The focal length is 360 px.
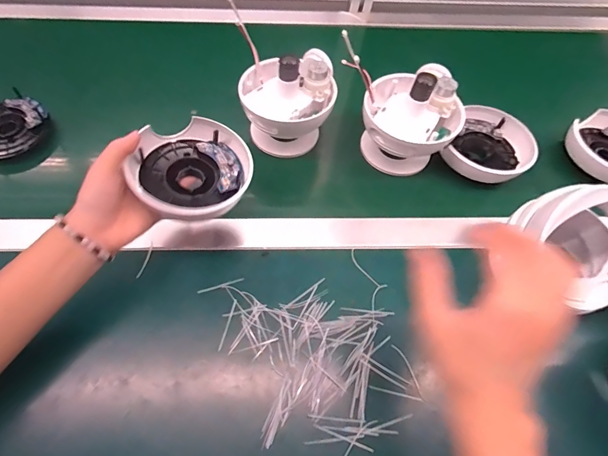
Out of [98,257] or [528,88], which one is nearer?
[98,257]

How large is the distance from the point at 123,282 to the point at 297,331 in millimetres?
187

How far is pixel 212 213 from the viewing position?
0.322 meters

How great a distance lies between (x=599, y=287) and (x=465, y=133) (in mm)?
239

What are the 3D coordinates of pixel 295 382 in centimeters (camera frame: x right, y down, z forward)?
(-0.9, 14.3, 33.4)

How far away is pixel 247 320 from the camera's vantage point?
35.9 cm

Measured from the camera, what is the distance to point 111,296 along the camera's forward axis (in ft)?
1.157

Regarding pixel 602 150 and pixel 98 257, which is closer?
pixel 98 257

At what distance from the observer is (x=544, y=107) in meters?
0.602

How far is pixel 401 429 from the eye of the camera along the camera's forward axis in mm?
342

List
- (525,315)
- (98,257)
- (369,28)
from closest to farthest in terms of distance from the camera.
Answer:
1. (525,315)
2. (98,257)
3. (369,28)

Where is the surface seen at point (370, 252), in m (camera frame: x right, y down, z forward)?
(0.073, 0.028, 0.417)

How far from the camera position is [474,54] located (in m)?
0.686

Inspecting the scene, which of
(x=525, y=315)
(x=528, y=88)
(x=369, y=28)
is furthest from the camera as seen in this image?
(x=369, y=28)

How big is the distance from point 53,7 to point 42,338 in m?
0.588

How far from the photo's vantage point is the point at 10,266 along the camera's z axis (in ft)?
0.876

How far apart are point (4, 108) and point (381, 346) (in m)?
0.558

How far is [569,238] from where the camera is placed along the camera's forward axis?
438 millimetres

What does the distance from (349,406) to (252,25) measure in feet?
2.024

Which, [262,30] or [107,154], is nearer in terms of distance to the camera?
[107,154]

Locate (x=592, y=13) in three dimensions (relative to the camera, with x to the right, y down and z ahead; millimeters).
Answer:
(604, -451, 814)

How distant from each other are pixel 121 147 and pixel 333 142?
2.334 ft

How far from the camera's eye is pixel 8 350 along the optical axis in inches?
10.88
